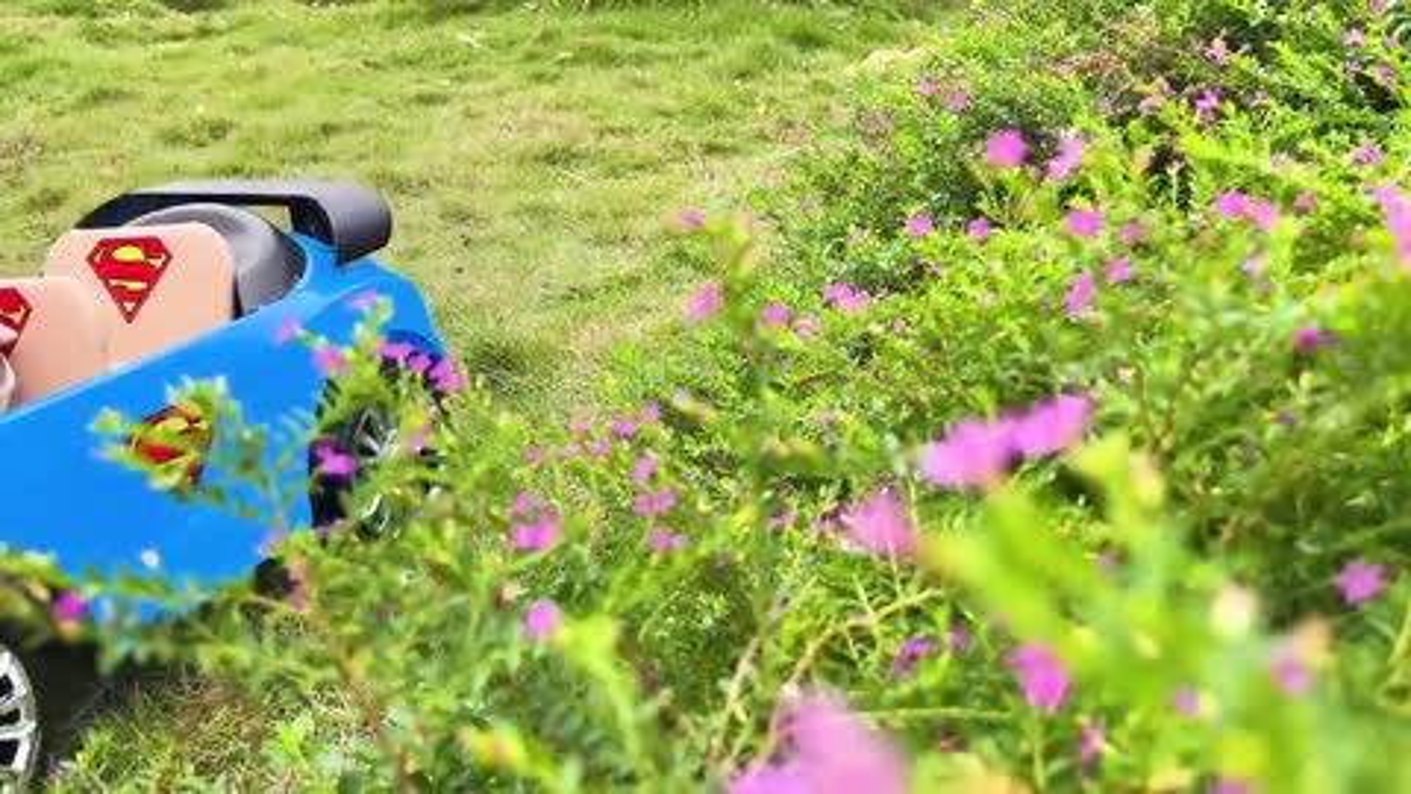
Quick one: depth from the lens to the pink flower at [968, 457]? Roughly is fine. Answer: About 12 in.
